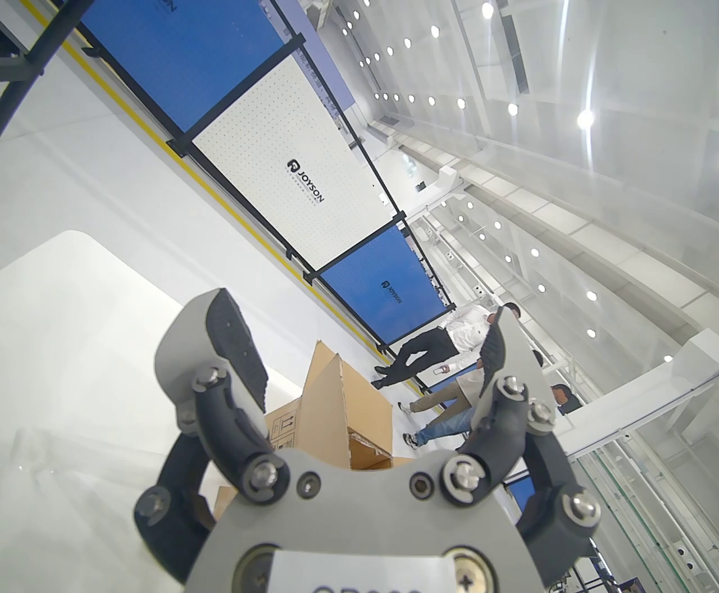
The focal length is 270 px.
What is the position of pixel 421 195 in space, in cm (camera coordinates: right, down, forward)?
(128.4, -232.1, 609.9)

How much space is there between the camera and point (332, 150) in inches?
86.09

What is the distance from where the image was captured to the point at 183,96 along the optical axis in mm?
1876

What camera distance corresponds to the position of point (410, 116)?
6556 mm

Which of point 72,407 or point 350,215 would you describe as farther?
point 350,215

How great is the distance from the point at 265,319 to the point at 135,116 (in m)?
1.732

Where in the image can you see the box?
[337,414]

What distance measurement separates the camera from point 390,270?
115.66 inches

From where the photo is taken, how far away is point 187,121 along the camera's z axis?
6.444ft

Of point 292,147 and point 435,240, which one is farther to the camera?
point 435,240

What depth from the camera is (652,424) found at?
4.640 m

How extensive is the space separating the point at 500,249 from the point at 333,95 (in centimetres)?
573.9

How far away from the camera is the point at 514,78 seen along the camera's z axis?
4.153 metres

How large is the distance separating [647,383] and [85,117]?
7.511m

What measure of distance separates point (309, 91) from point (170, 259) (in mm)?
1559

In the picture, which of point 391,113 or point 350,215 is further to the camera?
point 391,113

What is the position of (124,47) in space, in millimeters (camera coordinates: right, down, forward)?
(-1667, -1723, 1648)

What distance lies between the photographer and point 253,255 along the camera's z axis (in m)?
2.156
